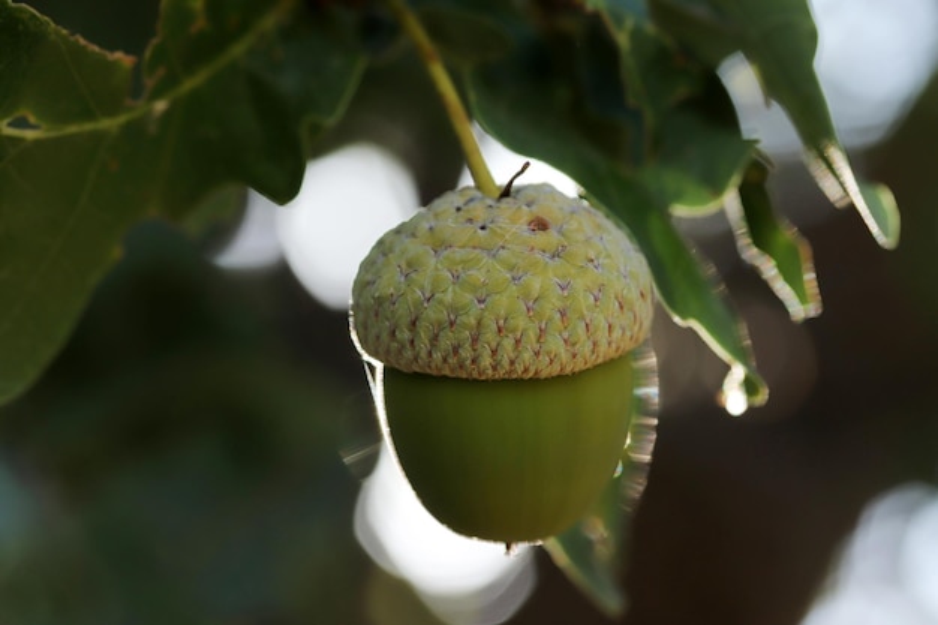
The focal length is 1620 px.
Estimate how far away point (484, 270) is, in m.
0.113
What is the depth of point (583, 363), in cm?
11.4
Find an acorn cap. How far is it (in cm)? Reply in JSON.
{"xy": [502, 287], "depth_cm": 11.2}
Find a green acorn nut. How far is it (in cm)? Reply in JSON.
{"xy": [505, 355], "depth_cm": 11.2}
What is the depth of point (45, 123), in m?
0.119
